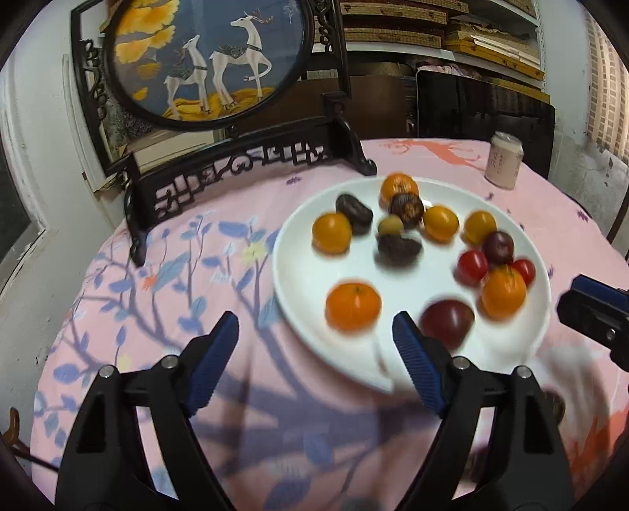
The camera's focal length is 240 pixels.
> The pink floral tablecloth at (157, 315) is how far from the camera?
Its depth is about 0.202 metres.
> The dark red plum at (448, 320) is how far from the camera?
Its depth is about 0.125 metres.
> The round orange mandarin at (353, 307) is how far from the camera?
Its depth is about 0.151 metres.
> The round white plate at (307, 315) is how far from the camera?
Its depth is about 0.163 metres.
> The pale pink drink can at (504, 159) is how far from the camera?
Its depth is about 0.289 metres.
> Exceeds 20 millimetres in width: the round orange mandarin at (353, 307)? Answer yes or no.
Yes.
